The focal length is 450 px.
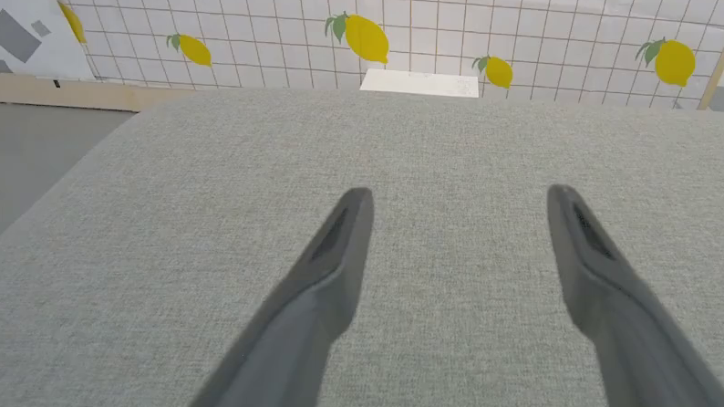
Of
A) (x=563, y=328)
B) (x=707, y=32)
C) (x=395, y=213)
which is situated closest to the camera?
(x=563, y=328)

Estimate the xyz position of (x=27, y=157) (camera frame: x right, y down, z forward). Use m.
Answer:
(-0.643, -0.092, 0.957)

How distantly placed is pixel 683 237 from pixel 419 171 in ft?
0.496

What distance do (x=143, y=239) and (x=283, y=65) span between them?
2.274 feet

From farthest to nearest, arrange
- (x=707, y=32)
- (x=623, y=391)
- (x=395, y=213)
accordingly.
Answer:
(x=707, y=32)
(x=395, y=213)
(x=623, y=391)

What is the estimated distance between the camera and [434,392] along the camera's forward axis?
0.557 feet

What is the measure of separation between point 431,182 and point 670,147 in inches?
6.90

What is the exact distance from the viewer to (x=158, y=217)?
266mm

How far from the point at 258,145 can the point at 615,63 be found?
28.57 inches

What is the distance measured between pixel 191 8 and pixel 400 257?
797 mm

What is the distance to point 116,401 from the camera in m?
0.187

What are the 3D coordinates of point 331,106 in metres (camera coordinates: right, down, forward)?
(-0.023, -0.077, 0.351)

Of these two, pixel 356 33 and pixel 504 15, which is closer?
pixel 504 15

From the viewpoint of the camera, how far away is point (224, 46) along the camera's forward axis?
87.8cm

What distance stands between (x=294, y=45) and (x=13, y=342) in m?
0.730

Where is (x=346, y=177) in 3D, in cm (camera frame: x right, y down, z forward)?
(-0.9, -1.6, 27.1)

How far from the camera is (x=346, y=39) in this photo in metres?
0.822

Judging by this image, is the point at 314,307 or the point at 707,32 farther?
the point at 707,32

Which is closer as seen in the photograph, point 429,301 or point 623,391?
point 623,391

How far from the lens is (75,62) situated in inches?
38.04

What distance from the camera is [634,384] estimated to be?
0.194ft

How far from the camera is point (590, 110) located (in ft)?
1.094

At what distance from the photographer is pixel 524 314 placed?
0.618ft
